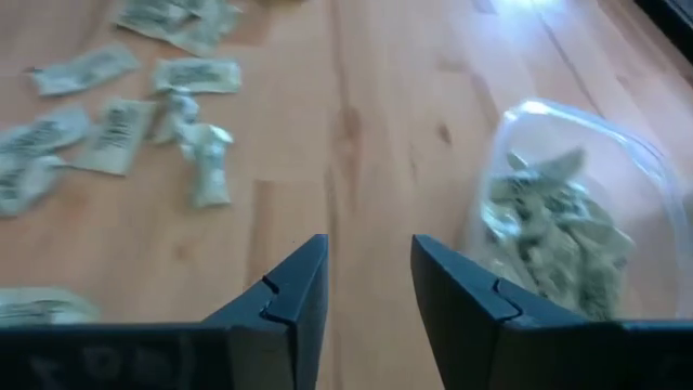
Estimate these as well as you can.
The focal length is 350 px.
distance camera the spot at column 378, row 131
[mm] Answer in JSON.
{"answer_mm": 244}
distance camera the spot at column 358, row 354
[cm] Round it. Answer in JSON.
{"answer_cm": 16}
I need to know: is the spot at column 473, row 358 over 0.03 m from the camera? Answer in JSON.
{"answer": true}
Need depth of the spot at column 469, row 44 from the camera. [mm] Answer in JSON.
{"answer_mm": 315}
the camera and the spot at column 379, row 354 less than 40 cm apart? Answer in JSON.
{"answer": true}
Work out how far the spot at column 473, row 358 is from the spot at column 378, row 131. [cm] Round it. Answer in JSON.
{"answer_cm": 19}
